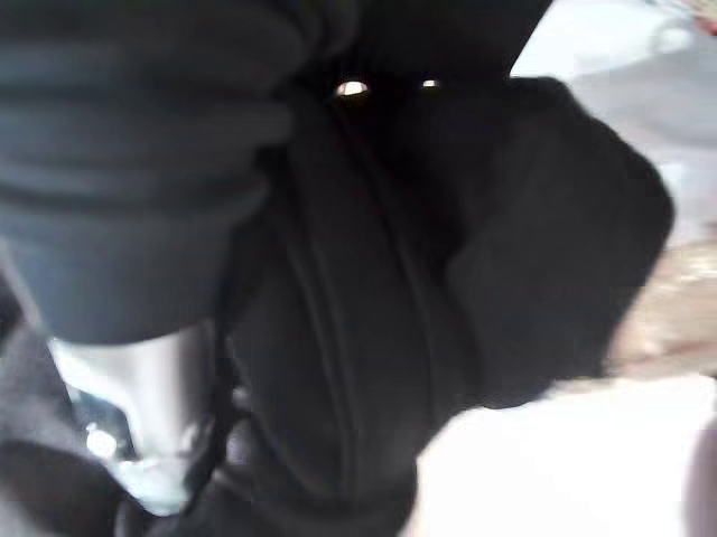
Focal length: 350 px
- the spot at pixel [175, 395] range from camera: 0.08 m
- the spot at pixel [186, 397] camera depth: 0.08 m
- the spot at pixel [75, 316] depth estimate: 0.07 m
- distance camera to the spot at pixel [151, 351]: 0.07 m
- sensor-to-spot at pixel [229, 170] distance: 0.06 m
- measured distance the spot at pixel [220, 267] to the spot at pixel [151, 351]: 0.02 m
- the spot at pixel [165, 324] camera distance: 0.07 m
